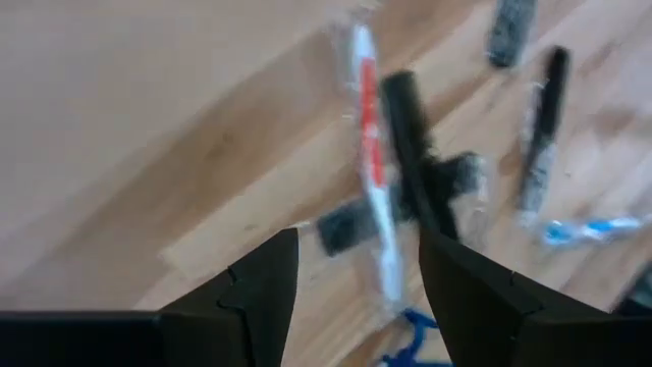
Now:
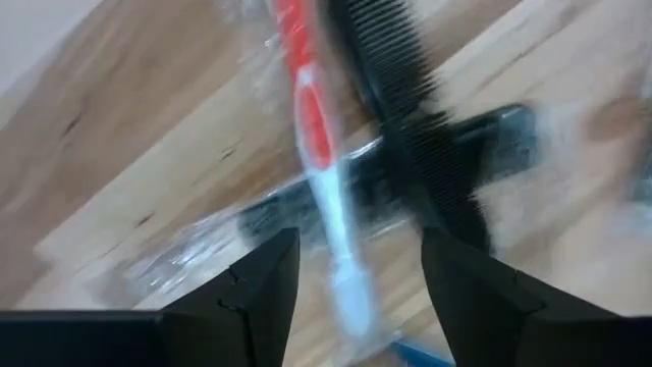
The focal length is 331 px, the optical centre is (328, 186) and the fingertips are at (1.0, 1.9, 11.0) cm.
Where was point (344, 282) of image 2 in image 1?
[389, 263]
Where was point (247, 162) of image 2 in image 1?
[325, 183]
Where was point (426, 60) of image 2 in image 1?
[426, 125]
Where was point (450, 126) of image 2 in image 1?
[439, 164]
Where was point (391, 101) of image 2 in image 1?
[410, 148]
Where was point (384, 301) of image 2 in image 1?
[402, 278]
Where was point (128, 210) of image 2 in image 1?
[241, 220]
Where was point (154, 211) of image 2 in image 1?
[259, 220]
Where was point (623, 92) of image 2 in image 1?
[513, 149]
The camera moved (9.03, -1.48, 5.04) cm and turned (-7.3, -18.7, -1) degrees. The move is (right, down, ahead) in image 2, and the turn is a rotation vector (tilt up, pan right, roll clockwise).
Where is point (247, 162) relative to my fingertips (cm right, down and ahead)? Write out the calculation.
In image 1: (325, 183)
Lens distortion: small
With the camera's turn undone = (325, 183) rotated by (7.3, 18.7, 1) degrees = (438, 140)
Disparity in x = 438 - 247 = 191 px
Pixels from centre = 438 - 328 = 110 px
Depth = (focal length * move right - pixels from centre * move ahead) / disparity = (331 * 9.03 - 110 * 5.04) / 191 = (2988.93 - 554.4) / 191 = 2434.53 / 191 = 12.7 cm
Right of the camera = (x - centre x) * depth / focal length = (247 - 328) * 12.7 / 331 = -3.1 cm
Down from the camera = (y - centre y) * depth / focal length = (162 - 186) * 12.7 / 331 = -0.9 cm
Offset = (right, down, depth) - fingertips = (-3.1, -0.9, 12.7) - (1.0, 1.9, 11.0) = (-4.1, -2.8, 1.7) cm
Is that point where the fingertips would close? no
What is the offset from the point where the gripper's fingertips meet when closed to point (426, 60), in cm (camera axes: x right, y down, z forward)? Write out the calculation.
In image 1: (426, 125)
Lens distortion: small
With the camera's turn undone = (426, 125) rotated by (7.3, 18.7, 1) degrees = (570, 68)
Disparity in x = 570 - 426 = 144 px
Pixels from centre = 570 - 328 = 242 px
Depth = (focal length * move right - pixels from centre * move ahead) / disparity = (331 * 9.03 - 242 * 5.04) / 144 = (2988.93 - 1219.68) / 144 = 1769.25 / 144 = 12.3 cm
Right of the camera = (x - centre x) * depth / focal length = (426 - 328) * 12.3 / 331 = 3.6 cm
Down from the camera = (y - centre y) * depth / focal length = (60 - 186) * 12.3 / 331 = -4.7 cm
Offset = (right, down, depth) - fingertips = (3.6, -4.7, 12.3) - (1.0, 1.9, 11.0) = (2.6, -6.6, 1.3) cm
Is that point where the fingertips would close? no
